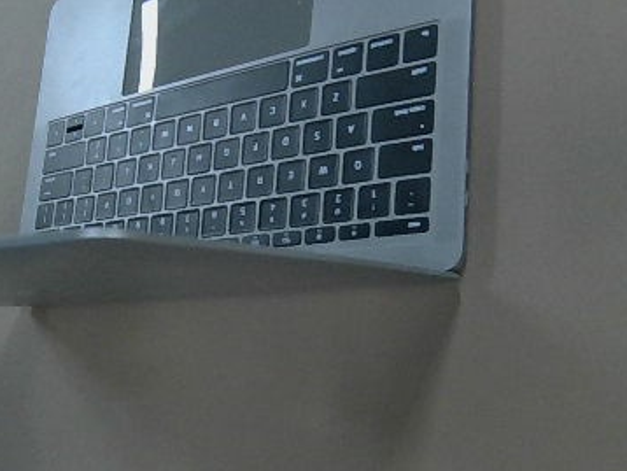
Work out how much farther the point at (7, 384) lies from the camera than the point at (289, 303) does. 10 cm
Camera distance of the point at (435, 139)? 37 cm
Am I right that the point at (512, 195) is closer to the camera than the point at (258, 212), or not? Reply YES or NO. YES
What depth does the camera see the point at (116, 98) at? 50 cm
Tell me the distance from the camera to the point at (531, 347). 33 cm
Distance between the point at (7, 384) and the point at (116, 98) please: 20 cm
